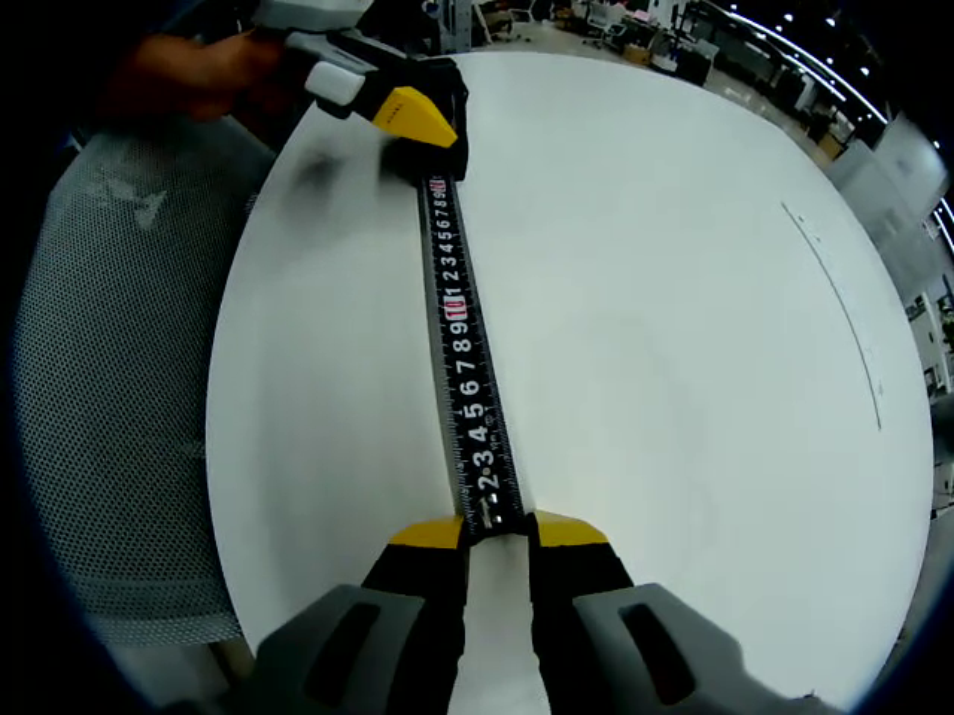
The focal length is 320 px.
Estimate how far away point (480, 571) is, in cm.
12.0
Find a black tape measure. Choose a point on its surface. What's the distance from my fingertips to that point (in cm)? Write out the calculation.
Where the fingertips would meet: pixel (497, 511), depth: about 12.5 cm
Black tape measure: pixel (479, 446), depth: about 12.5 cm
Ahead = object depth - fingertip depth = 12.5 - 12.5 = 0.0 cm
Right of the fingertips: about -0.8 cm
Down from the fingertips: about -3.0 cm
Distance = sqrt(ahead^2 + right^2 + down^2) = sqrt(0.0^2 + (-0.8)^2 + (-3.0)^2) = 3.1 cm
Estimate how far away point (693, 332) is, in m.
0.160
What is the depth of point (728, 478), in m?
0.131
